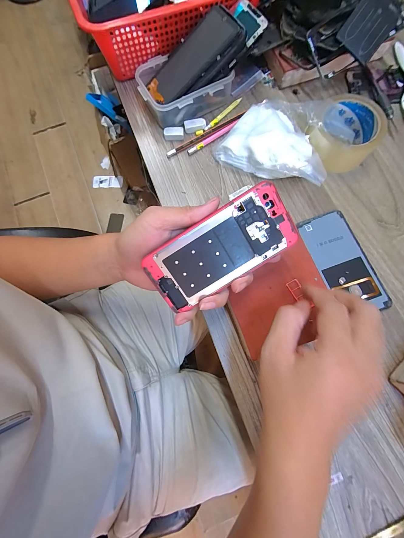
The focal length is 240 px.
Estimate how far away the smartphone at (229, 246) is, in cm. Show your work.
Edges: (159, 292), (284, 207)
Real span across the view ≈ 15.8 cm
Apparent span = sqrt((284 - 159)^2 + (292 - 207)^2) = 151 px
Depth = focal length * real span / apparent span = 240 * 15.8 / 151 = 25.1 cm
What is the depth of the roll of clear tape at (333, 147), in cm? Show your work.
Edges: (378, 105), (325, 169)
Real span across the view ≈ 12.4 cm
Apparent span = sqrt((378 - 325)^2 + (169 - 105)^2) = 83 px
Depth = focal length * real span / apparent span = 240 * 12.4 / 83 = 35.9 cm
